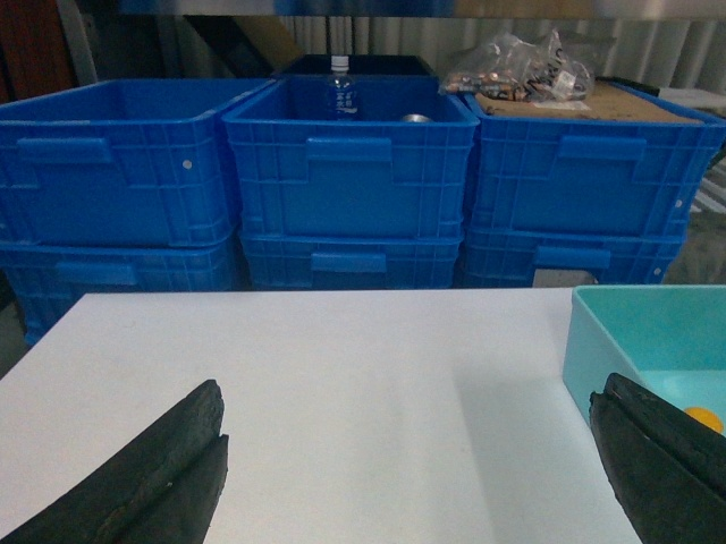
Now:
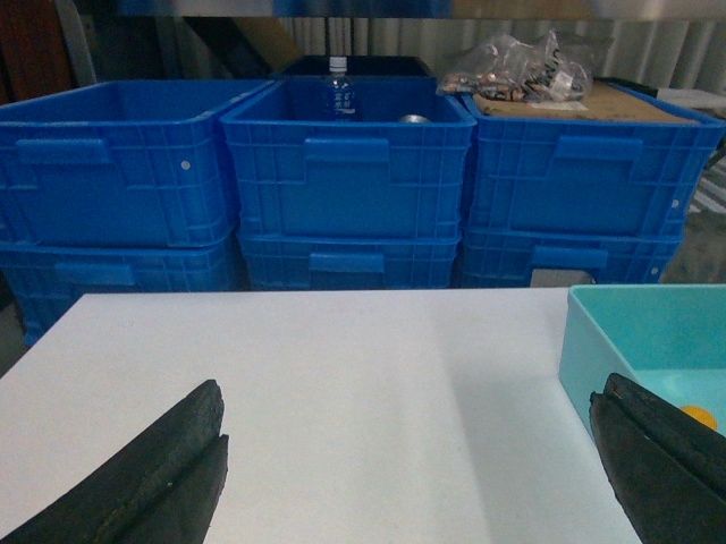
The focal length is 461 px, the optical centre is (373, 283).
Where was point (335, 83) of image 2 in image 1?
[336, 82]
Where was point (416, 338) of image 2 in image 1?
[419, 338]
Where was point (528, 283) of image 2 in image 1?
[530, 284]
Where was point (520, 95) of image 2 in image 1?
[522, 95]
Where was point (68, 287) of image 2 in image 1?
[69, 286]
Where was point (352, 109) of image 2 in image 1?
[354, 108]
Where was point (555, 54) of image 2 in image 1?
[558, 54]
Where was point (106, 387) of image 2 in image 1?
[107, 387]
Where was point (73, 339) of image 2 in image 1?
[74, 339]
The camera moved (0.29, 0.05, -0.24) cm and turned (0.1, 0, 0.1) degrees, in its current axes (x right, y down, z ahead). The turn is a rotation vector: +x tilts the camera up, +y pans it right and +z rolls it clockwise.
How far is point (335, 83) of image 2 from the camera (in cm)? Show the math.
In image 1: (336, 82)
Lens distortion: small
With the camera's turn undone = (336, 82) rotated by (-0.1, 0, -0.1) degrees = (336, 83)
Parallax in x = 336 - 335 = 1 px, too small to triangulate
Estimated depth ≈ 83.8 cm
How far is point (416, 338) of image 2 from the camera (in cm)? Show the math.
In image 1: (419, 338)
Lens distortion: small
With the camera's turn undone = (419, 338) rotated by (-0.1, 0, -0.1) degrees = (419, 339)
Parallax in x = 419 - 416 = 3 px, too small to triangulate
Estimated depth ≈ 52.8 cm
